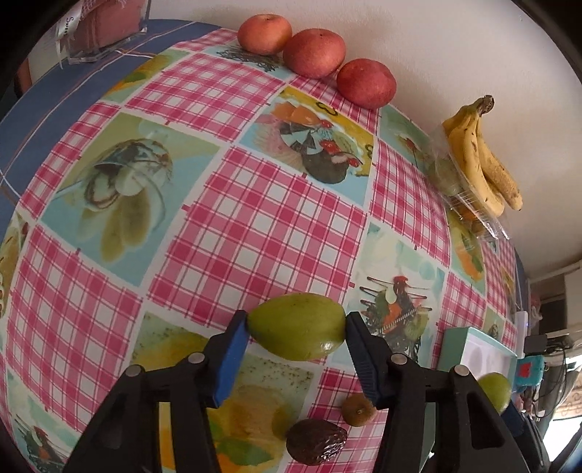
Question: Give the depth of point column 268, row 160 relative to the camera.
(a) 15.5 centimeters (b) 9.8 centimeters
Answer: a

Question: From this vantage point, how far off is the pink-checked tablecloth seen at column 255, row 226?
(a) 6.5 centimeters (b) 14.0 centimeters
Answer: b

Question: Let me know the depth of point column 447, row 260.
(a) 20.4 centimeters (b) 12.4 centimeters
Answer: a

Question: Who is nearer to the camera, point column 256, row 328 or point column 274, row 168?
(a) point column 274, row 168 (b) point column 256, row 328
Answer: b

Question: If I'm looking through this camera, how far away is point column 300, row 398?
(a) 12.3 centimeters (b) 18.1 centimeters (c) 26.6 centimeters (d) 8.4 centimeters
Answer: a

